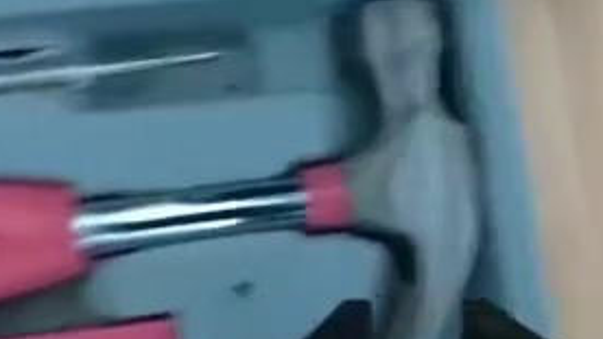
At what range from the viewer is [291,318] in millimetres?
139

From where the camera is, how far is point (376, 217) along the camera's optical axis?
0.145 metres

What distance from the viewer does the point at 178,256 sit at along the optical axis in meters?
0.142

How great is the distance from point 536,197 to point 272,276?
0.202 ft

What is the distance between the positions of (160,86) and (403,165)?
53 millimetres

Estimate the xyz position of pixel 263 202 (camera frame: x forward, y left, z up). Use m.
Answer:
(0.145, 0.008, -0.007)

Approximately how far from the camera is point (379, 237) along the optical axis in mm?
144

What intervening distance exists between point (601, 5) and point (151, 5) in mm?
102

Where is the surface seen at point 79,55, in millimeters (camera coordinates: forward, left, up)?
(150, 46, 23)

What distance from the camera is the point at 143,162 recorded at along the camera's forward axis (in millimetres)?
146

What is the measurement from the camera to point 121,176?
14.5 cm

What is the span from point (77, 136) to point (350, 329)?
8.0cm

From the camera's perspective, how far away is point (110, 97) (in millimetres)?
149

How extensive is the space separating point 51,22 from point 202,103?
34mm

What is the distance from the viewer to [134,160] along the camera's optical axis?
14.6 centimetres

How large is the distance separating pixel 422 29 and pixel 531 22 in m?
0.028

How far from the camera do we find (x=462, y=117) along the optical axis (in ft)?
0.495

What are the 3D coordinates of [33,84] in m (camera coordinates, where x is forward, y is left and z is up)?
(0.148, 0.054, 0.017)
